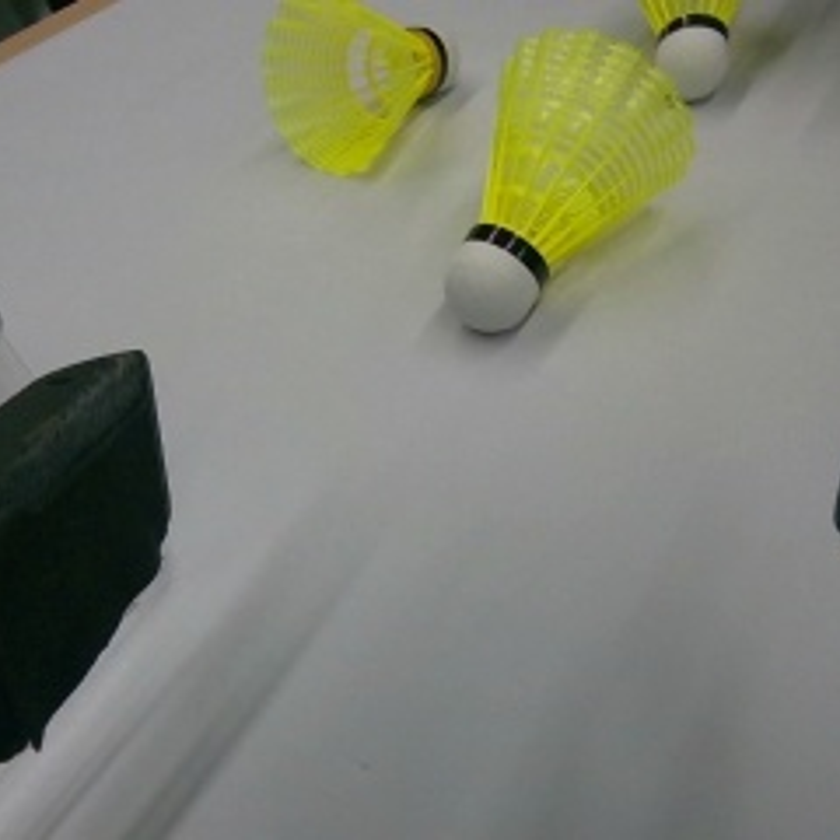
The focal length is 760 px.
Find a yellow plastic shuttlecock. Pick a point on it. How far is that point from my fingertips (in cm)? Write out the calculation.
Where the fingertips would meet: at (516, 434), depth ≈ 11.2 cm
Yellow plastic shuttlecock: at (351, 68), depth ≈ 29.7 cm
Ahead = object depth - fingertip depth = 29.7 - 11.2 = 18.5 cm
Right of the fingertips ≈ -4.8 cm
Down from the fingertips ≈ -14.0 cm
Straight-line distance = √(ahead² + right² + down²) = √(18.5² + (-4.8)² + (-14.0)²) = 23.7 cm
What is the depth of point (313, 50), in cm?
28.5
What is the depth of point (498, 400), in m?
0.207
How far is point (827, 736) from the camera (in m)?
0.139
